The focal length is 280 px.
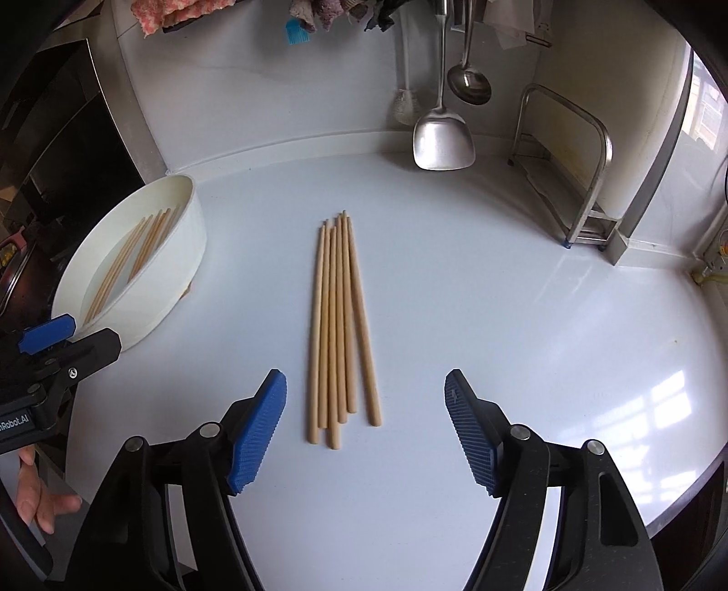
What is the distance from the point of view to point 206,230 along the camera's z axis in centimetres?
35.0

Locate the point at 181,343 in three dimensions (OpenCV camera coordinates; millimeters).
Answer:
(-195, 36, 249)

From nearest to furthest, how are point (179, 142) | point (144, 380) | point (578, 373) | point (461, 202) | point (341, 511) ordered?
point (341, 511)
point (578, 373)
point (144, 380)
point (461, 202)
point (179, 142)

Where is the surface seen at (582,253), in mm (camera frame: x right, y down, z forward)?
(282, -73, 279)

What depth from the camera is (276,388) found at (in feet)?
0.343

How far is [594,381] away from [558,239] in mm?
191

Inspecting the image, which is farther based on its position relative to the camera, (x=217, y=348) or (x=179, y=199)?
(x=179, y=199)

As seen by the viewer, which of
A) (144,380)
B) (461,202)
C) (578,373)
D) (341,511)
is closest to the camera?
(341,511)

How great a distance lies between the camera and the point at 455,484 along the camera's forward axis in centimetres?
16.7

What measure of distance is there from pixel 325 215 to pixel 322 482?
0.296 m

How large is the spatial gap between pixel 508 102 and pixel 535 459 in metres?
0.510

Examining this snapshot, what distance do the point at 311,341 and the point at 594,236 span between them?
14.65 inches

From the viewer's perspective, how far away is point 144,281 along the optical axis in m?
0.208

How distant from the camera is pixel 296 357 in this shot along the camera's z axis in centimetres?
23.4

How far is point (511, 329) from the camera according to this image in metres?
0.233

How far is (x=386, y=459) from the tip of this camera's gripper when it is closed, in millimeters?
92

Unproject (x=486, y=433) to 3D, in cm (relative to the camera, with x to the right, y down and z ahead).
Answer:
(3.7, 3.8, 7.4)

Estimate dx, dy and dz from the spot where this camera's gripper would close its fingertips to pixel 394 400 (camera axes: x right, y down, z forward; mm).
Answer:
(21, 34, 79)

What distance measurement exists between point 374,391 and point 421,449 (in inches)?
2.31

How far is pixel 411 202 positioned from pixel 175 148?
469 mm

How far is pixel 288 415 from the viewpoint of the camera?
0.206 m

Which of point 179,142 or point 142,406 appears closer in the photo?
point 142,406

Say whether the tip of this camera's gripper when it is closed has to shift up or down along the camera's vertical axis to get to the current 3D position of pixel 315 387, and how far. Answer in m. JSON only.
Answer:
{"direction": "down", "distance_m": 0.026}

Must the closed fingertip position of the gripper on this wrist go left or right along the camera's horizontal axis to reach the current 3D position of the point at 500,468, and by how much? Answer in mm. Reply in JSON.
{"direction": "right", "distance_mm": 37}

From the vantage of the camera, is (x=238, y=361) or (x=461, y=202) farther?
(x=461, y=202)

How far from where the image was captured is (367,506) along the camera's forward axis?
16.4cm

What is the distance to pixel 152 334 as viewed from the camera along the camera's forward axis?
0.845ft
